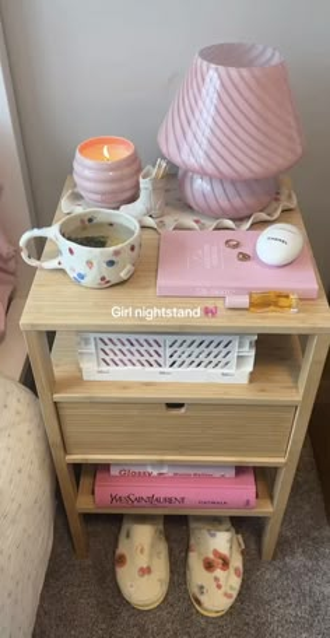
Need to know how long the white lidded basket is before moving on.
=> 26 centimeters.
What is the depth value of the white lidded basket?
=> 133 centimeters.
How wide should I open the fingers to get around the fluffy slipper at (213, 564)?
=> 10 centimeters.
